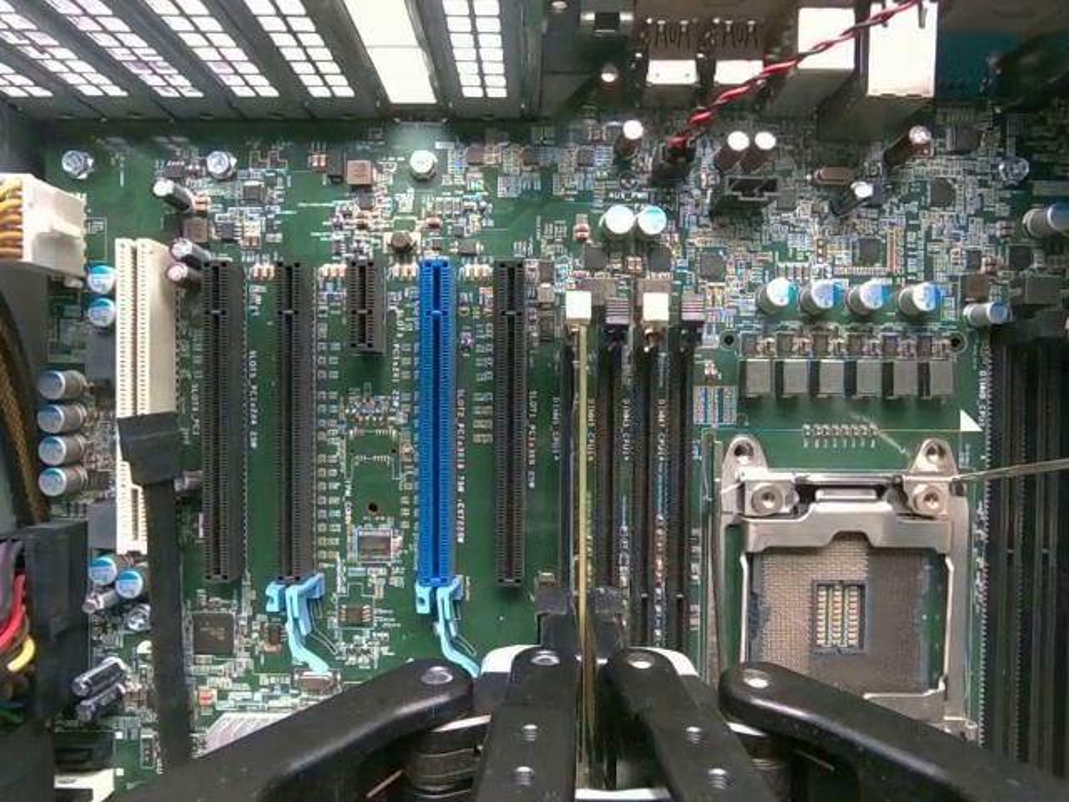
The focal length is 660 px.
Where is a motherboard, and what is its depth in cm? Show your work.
Position in the image: (480, 368)
Endpoints: (86, 455), (988, 428)
Apparent size = sqrt((988 - 86)^2 + (455 - 428)^2) = 902 px
True size: about 26.6 cm
Distance from the camera = focal length * true size / apparent size = 660 * 26.6 / 902 = 19.5 cm
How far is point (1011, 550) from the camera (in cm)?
18.9
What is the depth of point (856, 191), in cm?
18.0
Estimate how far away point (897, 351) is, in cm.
19.2
